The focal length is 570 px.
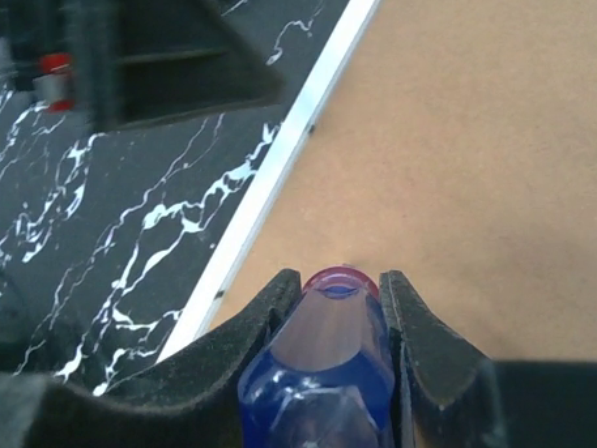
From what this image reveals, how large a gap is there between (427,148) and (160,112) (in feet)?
0.378

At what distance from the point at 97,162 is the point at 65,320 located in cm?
11.1

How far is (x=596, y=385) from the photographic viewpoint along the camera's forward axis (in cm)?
3.2

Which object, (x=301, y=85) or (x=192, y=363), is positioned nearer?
(x=192, y=363)

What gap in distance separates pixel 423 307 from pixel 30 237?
1.323 ft

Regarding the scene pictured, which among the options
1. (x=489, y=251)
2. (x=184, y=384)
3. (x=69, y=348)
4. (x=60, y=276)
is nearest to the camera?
(x=184, y=384)

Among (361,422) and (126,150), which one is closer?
(361,422)

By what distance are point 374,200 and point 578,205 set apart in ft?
0.299

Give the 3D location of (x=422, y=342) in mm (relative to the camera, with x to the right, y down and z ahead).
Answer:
(20, 19, 91)

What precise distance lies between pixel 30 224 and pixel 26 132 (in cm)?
8.7

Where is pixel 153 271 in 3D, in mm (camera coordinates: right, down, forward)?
(-86, 28, 356)

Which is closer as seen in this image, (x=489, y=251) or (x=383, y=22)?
(x=489, y=251)

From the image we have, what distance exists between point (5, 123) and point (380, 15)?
1.222 feet

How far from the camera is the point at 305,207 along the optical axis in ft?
0.939

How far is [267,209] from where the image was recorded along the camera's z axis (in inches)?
11.91

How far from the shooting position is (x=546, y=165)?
0.708ft

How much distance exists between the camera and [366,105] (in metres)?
0.279

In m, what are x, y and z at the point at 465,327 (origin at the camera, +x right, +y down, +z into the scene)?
(0.067, 0.041, 0.221)

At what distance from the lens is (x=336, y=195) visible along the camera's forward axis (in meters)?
0.276

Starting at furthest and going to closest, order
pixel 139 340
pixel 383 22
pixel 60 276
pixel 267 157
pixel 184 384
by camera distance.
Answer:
pixel 60 276 > pixel 139 340 > pixel 267 157 > pixel 383 22 > pixel 184 384

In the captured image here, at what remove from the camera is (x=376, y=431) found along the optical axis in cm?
8.2

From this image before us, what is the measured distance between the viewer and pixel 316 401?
81 millimetres

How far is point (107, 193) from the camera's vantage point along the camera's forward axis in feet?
1.323
